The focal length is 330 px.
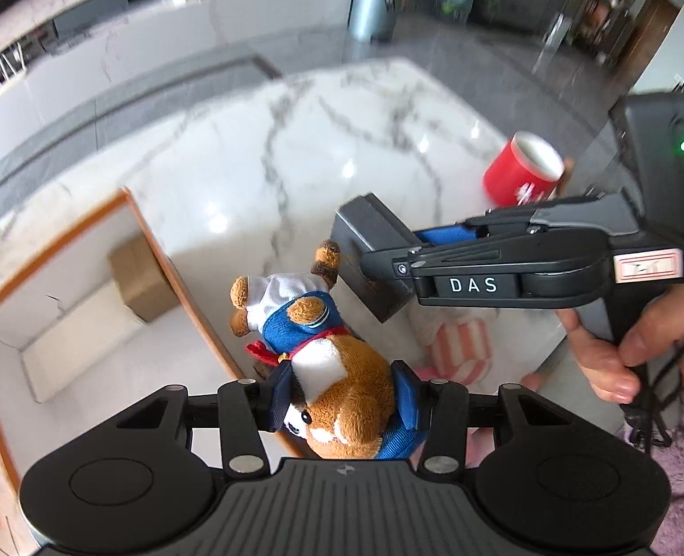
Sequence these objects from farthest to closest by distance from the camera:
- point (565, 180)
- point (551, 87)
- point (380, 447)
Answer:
point (551, 87) → point (565, 180) → point (380, 447)

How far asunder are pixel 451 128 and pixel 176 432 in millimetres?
549

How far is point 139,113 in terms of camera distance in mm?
1003

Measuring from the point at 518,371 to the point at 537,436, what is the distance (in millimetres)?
297

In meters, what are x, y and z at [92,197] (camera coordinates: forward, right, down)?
(0.342, -0.335, -0.111)

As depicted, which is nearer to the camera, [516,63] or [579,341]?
[579,341]

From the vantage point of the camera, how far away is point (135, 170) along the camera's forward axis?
0.369 metres

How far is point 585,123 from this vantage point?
150.6 centimetres

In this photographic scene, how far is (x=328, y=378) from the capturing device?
0.126 meters

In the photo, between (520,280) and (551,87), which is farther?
(551,87)

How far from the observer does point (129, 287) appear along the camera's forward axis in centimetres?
24.0

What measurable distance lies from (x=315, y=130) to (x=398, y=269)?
325 millimetres

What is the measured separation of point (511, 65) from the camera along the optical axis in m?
1.645

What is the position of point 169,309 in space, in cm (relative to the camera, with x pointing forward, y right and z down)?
(28.9, -16.7, 2.9)

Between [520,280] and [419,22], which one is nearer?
[520,280]

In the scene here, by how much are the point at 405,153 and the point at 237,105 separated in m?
0.267

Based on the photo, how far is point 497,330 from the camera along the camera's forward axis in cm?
33.0

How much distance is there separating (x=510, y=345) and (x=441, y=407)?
0.961 ft

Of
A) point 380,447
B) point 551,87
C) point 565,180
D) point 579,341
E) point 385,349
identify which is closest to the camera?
point 380,447

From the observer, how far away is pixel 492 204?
41.4 centimetres

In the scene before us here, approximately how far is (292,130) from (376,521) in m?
0.464

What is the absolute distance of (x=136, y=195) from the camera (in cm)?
35.1

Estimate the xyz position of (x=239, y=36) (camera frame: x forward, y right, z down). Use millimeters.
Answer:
(1259, -506, -1195)
